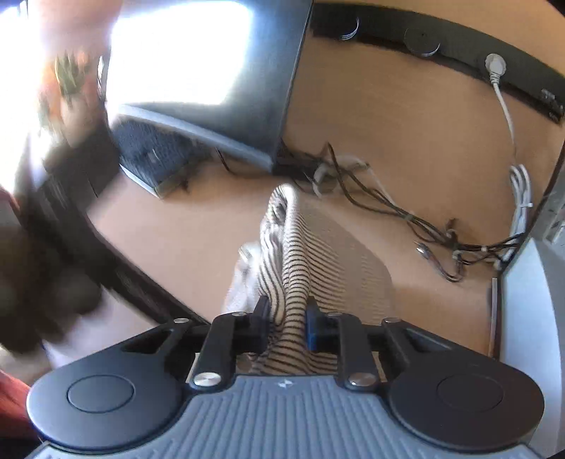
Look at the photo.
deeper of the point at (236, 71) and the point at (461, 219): The point at (461, 219).
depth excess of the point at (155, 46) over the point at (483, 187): 0.076 m.
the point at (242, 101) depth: 0.340 m.
